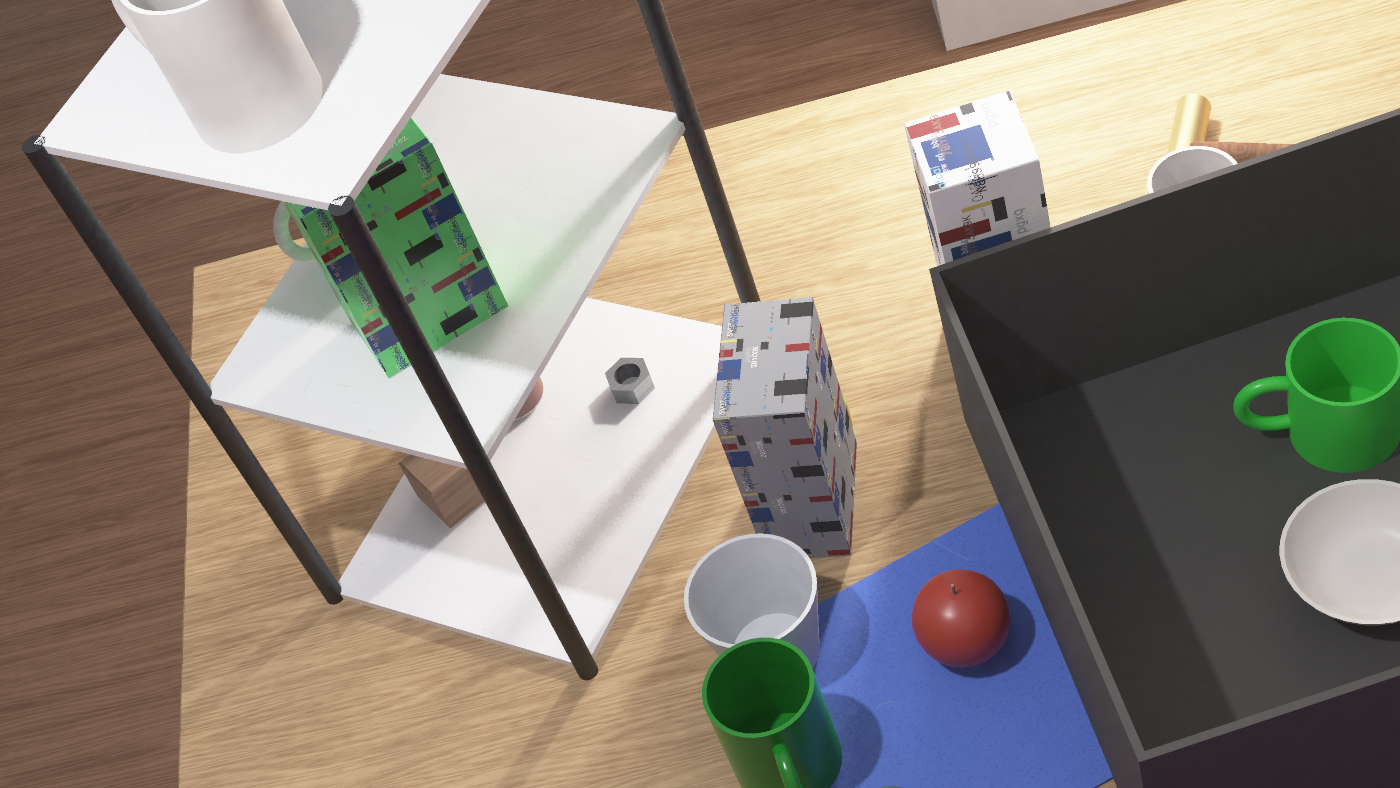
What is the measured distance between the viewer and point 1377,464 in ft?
4.936

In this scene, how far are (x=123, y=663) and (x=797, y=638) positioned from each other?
152.7 cm

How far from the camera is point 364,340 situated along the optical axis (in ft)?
4.723

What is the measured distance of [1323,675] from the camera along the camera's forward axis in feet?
4.649

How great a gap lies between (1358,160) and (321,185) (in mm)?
721

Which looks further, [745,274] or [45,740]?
[45,740]

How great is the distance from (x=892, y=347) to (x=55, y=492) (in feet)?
5.407

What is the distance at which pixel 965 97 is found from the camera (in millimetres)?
1820

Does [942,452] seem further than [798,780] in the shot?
Yes

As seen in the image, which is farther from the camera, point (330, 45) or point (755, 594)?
point (755, 594)

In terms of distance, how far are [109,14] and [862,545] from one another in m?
2.412

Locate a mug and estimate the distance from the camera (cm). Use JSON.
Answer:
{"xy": [1336, 376], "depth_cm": 153.9}

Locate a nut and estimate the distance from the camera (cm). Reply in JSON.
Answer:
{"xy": [626, 372], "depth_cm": 170.3}

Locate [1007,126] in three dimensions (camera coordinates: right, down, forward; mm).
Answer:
(210, -183, 1503)

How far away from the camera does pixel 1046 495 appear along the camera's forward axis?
1.554 metres

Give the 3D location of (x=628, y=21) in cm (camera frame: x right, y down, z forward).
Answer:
(-10.7, -55.6, 328.0)

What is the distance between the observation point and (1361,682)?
122.4cm

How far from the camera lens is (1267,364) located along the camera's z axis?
157.8 centimetres

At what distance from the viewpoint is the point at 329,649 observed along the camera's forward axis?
1.623m
